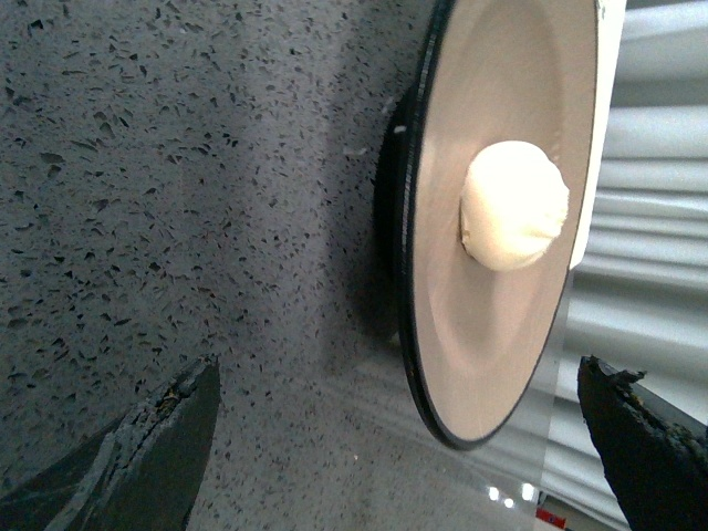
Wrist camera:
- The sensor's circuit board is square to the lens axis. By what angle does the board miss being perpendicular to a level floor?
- about 35°
